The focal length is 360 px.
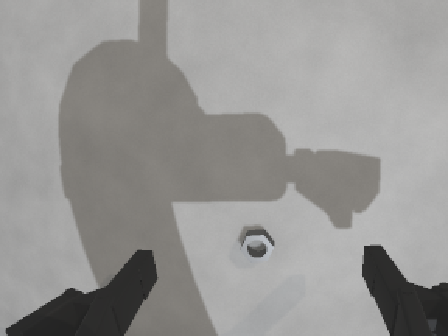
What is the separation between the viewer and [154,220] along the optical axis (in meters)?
0.205

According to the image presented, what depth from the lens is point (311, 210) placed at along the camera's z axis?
189 millimetres

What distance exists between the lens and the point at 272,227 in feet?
0.640

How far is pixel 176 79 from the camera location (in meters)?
0.185

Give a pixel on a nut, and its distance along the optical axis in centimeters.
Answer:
[250, 251], 19.7 centimeters

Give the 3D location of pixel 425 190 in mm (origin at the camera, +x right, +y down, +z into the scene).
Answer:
(110, 12, 177)

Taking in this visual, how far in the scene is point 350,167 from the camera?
0.593 feet

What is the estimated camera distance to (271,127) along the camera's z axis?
0.599 ft

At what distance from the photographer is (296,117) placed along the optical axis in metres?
0.179

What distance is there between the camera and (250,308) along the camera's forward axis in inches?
8.26
